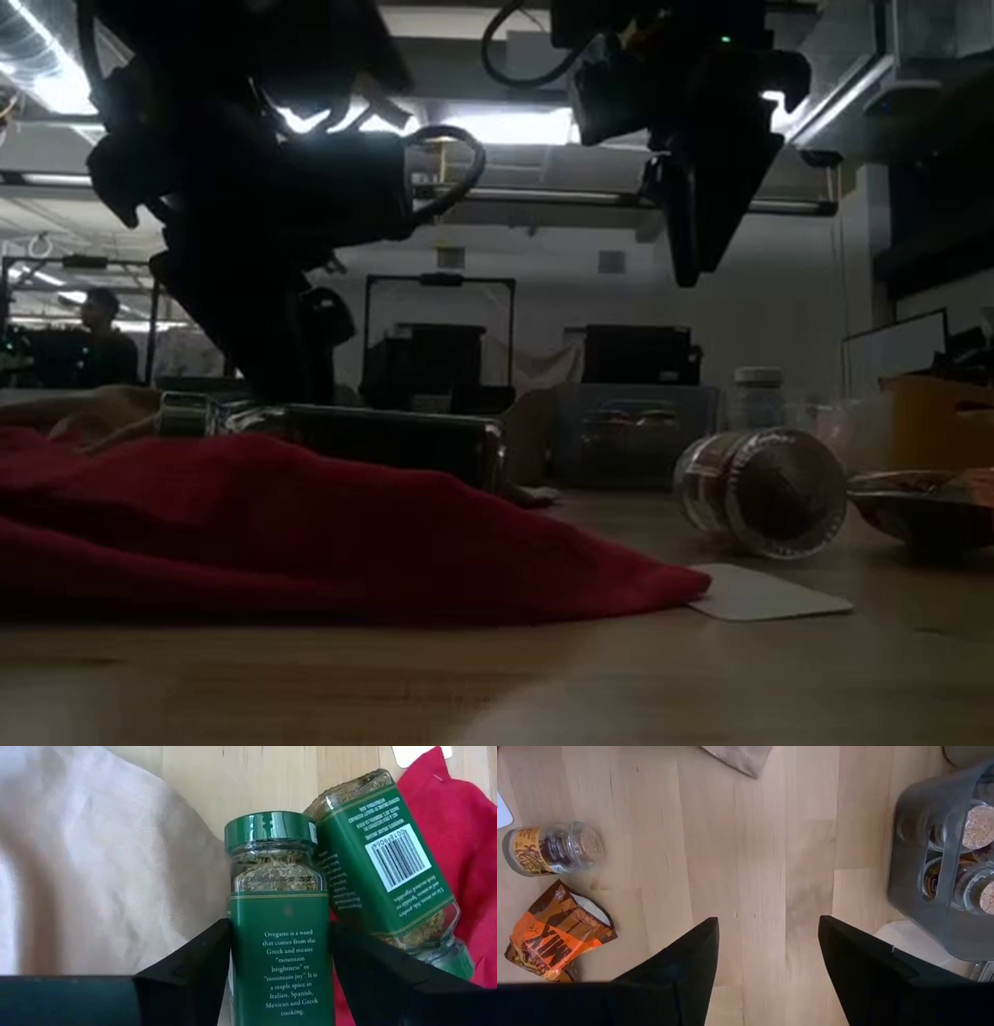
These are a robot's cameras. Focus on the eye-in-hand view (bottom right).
1. Distance from the jaw tips to the small brown jar at (552, 848) along the approach axis? I need it in cm.
9.3cm.
2. The orange crinkly packet at (555, 929): nearer than 9cm to the end effector's fingertips?
No.
3. Find the left/right offset of the small brown jar at (552, 848) relative to the tips of the gripper. I need it in cm.
15.9cm left.
